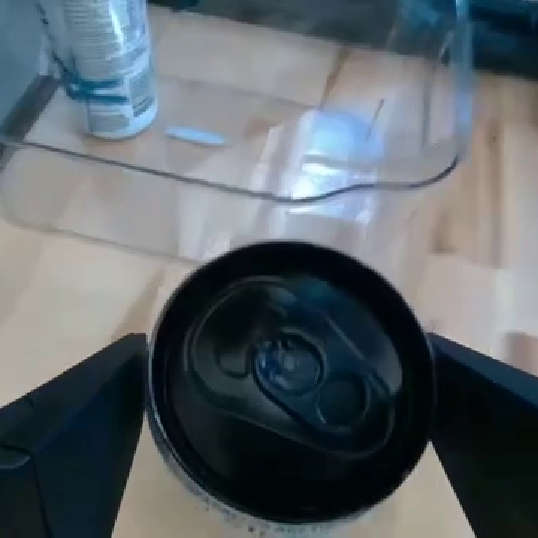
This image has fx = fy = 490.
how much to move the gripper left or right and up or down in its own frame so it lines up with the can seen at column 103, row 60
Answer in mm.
left: 86, then up: 70
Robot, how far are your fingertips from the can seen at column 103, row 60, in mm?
223
